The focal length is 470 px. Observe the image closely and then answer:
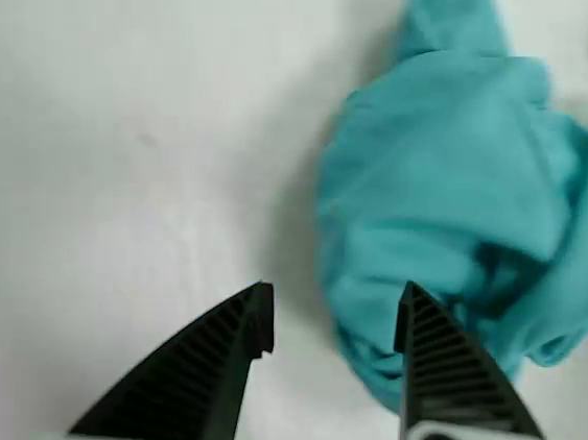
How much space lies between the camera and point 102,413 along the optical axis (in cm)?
8.3

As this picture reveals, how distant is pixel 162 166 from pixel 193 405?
167mm

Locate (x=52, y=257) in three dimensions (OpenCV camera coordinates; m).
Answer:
(-0.127, 0.020, 0.249)

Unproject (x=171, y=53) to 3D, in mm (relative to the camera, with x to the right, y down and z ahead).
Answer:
(-58, -79, 227)

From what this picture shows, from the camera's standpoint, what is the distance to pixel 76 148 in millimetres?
238

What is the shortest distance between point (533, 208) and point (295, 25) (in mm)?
131

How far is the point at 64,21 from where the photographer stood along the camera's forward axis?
230mm

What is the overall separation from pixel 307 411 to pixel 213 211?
0.393ft

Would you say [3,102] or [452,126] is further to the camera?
[3,102]

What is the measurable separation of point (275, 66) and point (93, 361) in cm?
18.4

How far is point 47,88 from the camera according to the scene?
0.770 feet

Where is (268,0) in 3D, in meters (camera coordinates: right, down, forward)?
(-0.011, -0.101, 0.220)

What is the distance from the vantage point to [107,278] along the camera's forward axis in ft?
0.817

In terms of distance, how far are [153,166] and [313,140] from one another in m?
0.081

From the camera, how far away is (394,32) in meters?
0.217

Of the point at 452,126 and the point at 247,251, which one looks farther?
the point at 247,251

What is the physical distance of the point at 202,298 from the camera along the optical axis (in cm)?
24.7

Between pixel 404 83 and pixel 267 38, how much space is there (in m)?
0.068

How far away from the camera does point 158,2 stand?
0.734ft

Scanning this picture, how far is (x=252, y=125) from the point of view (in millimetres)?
229
